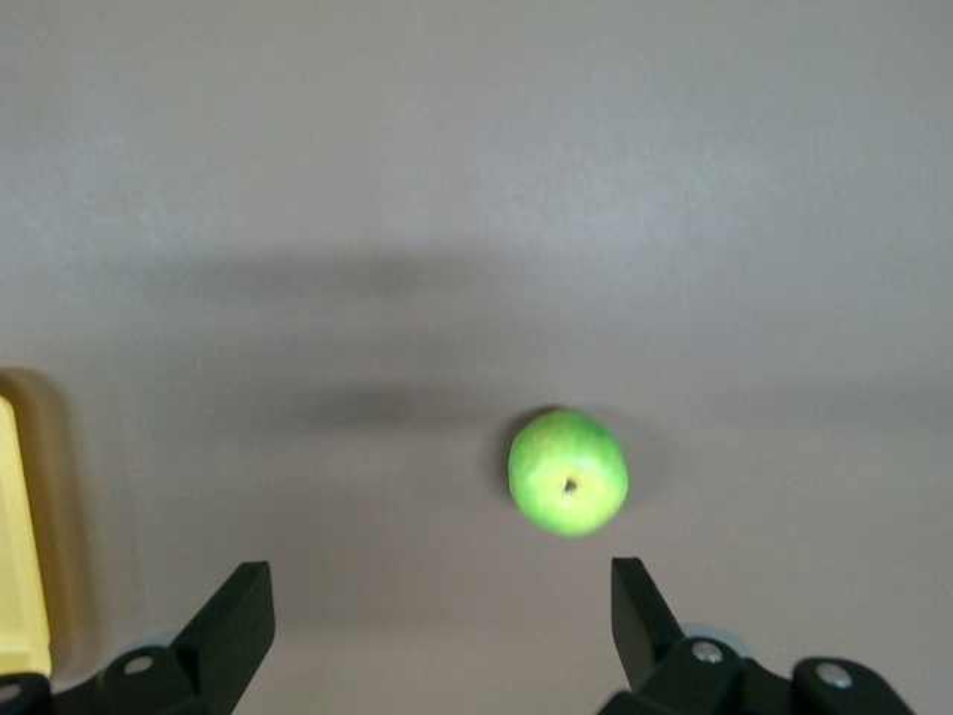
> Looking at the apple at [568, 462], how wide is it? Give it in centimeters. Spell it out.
seven centimetres
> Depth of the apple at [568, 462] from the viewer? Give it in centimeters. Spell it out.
thirty-five centimetres
